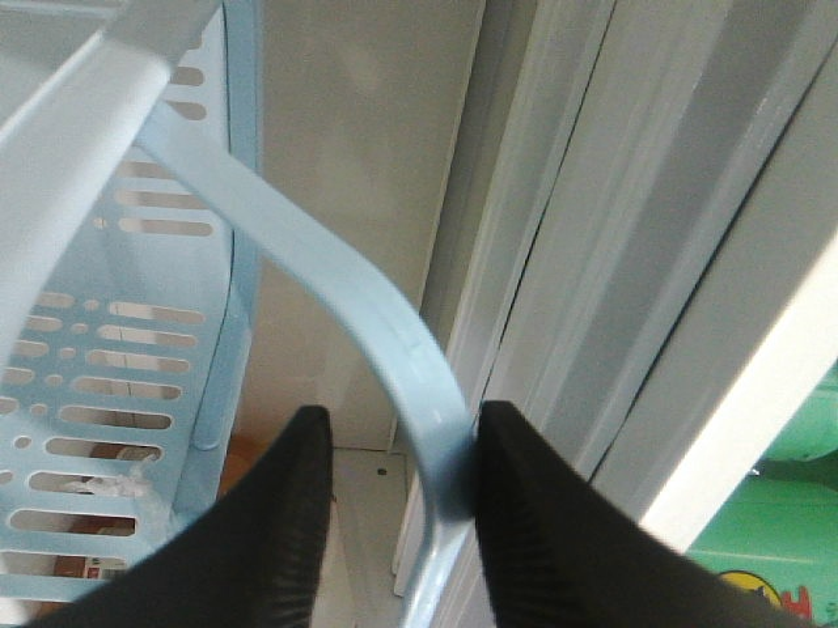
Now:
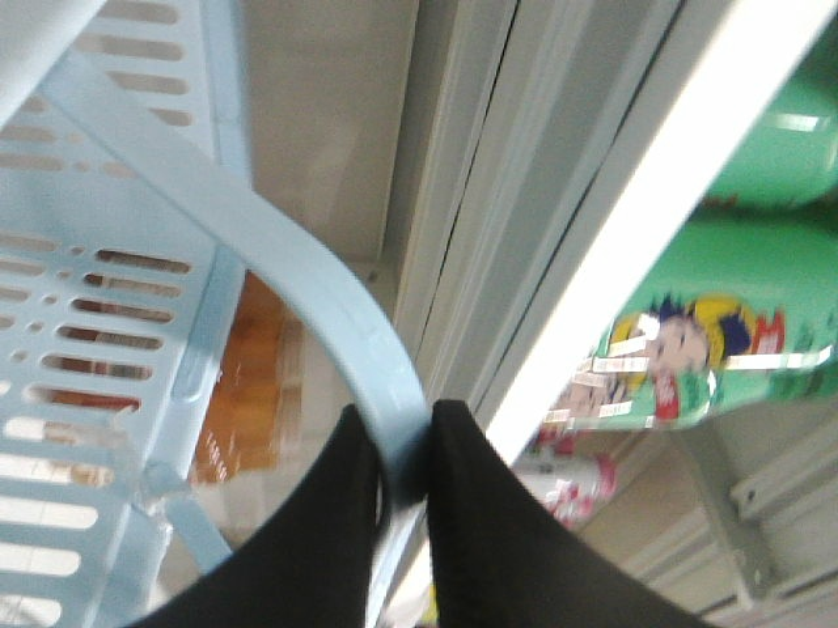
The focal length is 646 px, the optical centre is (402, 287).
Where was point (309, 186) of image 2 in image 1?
[324, 377]
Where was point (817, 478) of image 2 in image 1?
out of view
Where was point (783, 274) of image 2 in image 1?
[804, 546]
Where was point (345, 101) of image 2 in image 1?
hidden
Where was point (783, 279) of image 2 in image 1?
[804, 552]
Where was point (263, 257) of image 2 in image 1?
moved
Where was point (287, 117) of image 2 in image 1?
[308, 314]
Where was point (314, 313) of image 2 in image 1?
moved
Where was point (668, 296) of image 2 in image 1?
hidden
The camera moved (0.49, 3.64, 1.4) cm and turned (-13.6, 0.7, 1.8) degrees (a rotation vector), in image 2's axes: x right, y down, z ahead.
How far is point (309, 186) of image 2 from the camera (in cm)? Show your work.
Match in image 1: (324, 377)
Lens distortion: small
Without the rotation = (324, 377) rotated by (13.6, -0.7, -1.8) degrees = (317, 225)
Disparity in y = 225 − 186 = 39 px
Pixels from centre = 225 − 287 = -62 px
Depth = (focal length × move down − pixels from centre × move ahead) ÷ disparity = (646 × 3.64 − (-62) × 1.4) ÷ 39 = (2351.44 − (-86.8)) ÷ 39 = 2438.24 ÷ 39 = 62.5 cm
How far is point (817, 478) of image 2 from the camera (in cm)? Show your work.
Match in image 1: out of view, so can't triangulate
Depth by eye ≈ 47.6 cm
